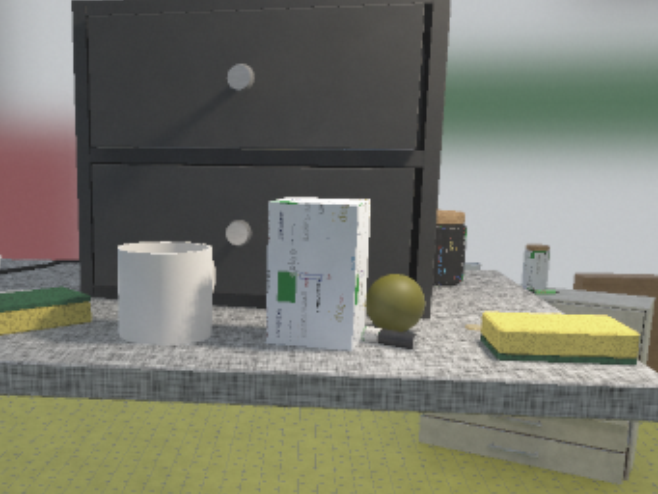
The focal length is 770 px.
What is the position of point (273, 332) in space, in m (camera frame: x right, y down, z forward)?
(-0.051, 0.078, 0.695)

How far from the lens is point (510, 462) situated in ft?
8.460

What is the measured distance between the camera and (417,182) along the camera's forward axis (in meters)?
1.003

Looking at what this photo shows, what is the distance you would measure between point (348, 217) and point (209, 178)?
0.225 metres

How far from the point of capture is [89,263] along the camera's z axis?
2.878 feet

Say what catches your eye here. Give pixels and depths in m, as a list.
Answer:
- sponge (31, 309): 0.707 m

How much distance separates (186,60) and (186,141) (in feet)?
0.274

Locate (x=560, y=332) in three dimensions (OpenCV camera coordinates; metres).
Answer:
(0.191, 0.073, 0.672)

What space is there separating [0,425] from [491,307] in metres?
2.283

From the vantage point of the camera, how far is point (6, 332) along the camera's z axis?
0.690m

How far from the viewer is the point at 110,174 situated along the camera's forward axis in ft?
2.785

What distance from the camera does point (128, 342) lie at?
0.682 meters

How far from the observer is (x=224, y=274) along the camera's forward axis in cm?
84.4

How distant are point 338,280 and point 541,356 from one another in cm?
18.1

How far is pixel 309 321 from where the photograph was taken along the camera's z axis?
0.687 meters
